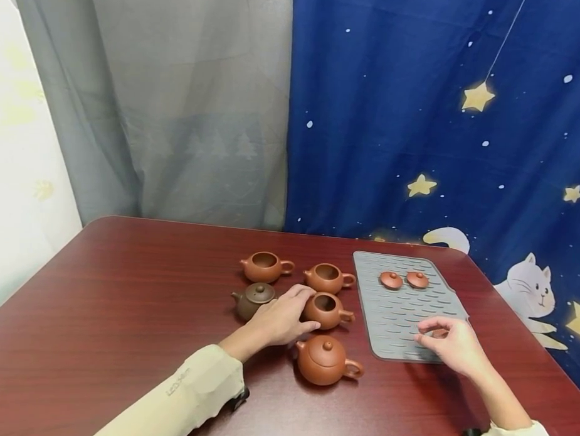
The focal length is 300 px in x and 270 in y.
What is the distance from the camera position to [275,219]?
79.8cm

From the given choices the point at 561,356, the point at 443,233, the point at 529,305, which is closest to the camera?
the point at 561,356

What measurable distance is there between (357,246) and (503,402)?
18.85 inches

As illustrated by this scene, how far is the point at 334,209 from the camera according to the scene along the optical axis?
29.73 inches

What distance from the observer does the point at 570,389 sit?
0.48 meters

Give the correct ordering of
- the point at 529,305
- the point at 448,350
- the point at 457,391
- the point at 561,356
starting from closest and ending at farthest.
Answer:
the point at 448,350 < the point at 457,391 < the point at 561,356 < the point at 529,305

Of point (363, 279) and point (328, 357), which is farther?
point (363, 279)

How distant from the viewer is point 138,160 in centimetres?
76.2

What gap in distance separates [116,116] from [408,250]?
2.682 feet

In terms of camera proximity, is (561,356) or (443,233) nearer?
(561,356)

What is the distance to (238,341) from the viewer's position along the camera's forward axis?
41.1 cm

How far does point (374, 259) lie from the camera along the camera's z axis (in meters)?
0.73

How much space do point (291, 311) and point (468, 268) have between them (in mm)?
574

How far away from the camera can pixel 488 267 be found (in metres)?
0.75

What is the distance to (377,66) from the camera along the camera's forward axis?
554mm

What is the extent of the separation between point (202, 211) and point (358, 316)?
0.47 meters

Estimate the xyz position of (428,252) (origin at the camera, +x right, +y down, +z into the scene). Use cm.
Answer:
(39.7, 11.0, 80.8)

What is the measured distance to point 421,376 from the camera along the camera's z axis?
0.48m

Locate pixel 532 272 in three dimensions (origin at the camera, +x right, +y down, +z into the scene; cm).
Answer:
(55.8, 13.9, 61.6)

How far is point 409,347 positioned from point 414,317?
0.279 ft

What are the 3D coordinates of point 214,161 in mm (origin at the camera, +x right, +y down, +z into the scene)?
(-166, -140, 692)

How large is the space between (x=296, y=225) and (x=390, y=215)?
0.26m

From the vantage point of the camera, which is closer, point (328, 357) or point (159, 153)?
point (328, 357)
